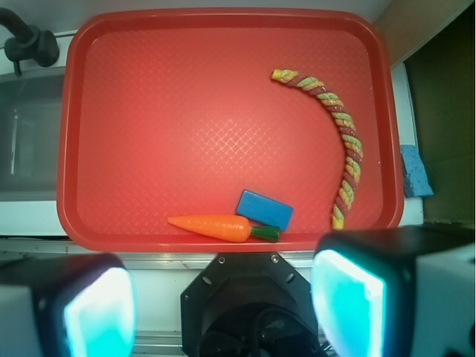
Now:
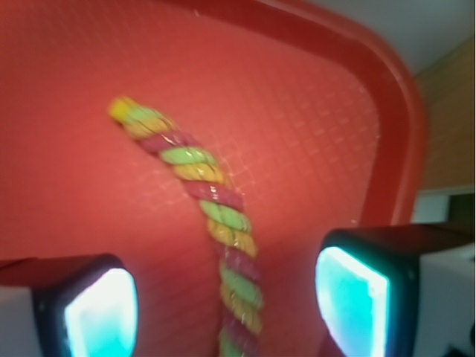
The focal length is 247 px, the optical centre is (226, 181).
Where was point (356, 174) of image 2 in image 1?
[364, 71]
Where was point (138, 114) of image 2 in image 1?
[282, 75]
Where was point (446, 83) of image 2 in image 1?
[386, 22]
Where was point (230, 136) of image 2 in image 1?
[313, 73]
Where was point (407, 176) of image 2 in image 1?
[384, 64]
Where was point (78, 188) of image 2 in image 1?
[270, 109]
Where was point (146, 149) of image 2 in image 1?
[288, 87]
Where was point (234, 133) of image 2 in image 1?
[314, 71]
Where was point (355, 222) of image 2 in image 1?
[371, 88]
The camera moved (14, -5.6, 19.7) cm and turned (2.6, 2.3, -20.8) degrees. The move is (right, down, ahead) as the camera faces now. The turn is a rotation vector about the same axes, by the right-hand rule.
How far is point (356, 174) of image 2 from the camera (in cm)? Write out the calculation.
In image 1: (364, 71)
Lens distortion: too large to triangulate
Depth ≈ 13.1 cm
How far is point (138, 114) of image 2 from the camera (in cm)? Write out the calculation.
In image 1: (282, 75)
Lens distortion: small
Without the rotation = (282, 75) rotated by (-2.6, -2.3, 20.8) degrees = (302, 113)
Parallax in x = 302 - 138 = 164 px
Pixels from centre = 302 - 226 = 76 px
Depth = (focal length × move right - pixels from centre × move ahead) / parallax = (247 × 14 - 76 × 19.7) / 164 = (3458 - 1497.2) / 164 = 1960.8 / 164 = 12.0 cm
